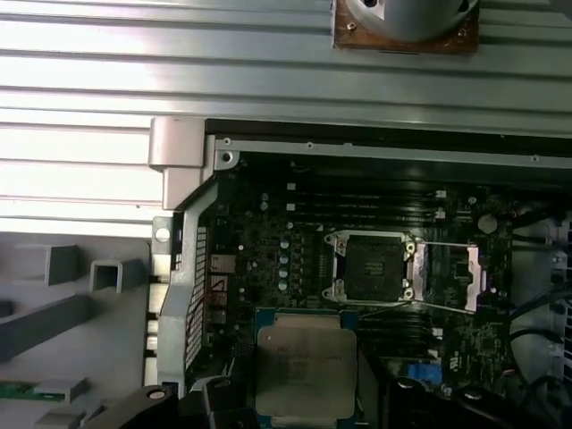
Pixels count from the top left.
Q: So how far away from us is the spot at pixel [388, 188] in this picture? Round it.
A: 36 centimetres
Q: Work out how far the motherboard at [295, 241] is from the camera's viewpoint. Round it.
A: 36 centimetres
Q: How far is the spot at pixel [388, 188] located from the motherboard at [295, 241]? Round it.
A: 11 centimetres
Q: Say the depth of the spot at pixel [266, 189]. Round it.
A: 36 centimetres
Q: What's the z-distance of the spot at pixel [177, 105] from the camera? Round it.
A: 38 centimetres
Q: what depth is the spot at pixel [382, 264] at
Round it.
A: 36 centimetres
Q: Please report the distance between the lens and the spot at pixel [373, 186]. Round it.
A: 36 centimetres
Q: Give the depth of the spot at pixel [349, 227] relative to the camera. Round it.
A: 36 centimetres
